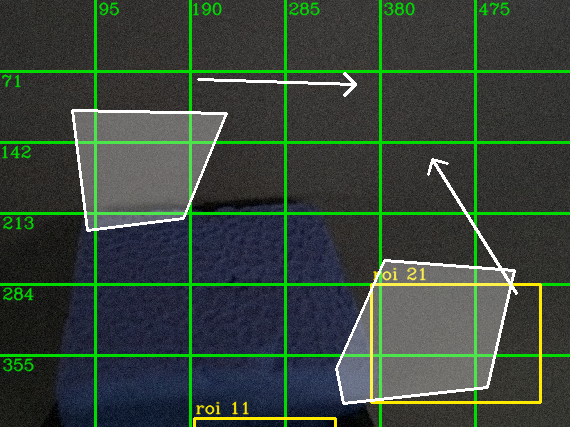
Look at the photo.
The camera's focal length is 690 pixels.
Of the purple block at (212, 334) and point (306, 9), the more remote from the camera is point (306, 9).
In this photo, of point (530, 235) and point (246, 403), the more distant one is point (530, 235).
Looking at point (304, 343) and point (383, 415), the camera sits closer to point (304, 343).
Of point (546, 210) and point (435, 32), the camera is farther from point (546, 210).
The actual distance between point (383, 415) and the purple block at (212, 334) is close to 11cm.
